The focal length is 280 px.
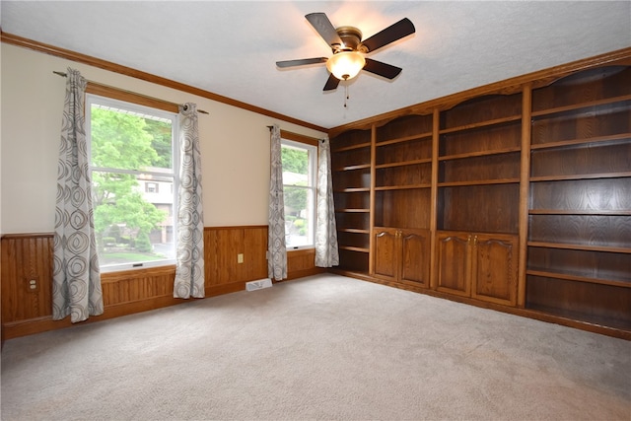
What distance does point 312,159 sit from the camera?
4844 mm

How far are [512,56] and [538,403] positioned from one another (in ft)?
8.95

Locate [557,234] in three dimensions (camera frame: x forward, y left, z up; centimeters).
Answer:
(303, -260, -25)

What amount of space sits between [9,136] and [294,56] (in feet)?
8.10

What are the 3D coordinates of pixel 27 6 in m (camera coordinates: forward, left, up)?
(1.98, 2.03, 1.43)

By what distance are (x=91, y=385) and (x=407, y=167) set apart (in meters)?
4.14

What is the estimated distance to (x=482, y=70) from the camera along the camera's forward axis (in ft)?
9.27

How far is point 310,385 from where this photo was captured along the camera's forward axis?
5.76 ft

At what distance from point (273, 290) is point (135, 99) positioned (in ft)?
9.00

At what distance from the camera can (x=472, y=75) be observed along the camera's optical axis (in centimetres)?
293

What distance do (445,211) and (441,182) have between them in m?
0.42

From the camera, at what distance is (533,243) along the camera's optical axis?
9.75 feet

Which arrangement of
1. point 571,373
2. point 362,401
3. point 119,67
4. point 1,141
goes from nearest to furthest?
point 362,401
point 571,373
point 1,141
point 119,67

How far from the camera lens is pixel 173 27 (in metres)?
2.19

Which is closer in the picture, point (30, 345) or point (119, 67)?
point (30, 345)

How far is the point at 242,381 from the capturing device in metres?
1.80

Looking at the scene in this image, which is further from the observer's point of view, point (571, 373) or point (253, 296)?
point (253, 296)

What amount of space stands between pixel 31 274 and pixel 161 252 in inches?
40.9

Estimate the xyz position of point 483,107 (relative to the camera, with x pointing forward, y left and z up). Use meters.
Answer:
(3.57, -2.13, 1.30)

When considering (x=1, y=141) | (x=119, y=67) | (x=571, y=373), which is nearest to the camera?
(x=571, y=373)

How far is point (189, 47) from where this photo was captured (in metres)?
2.47

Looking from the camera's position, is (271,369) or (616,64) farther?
(616,64)

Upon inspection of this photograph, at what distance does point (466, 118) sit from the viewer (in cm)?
368
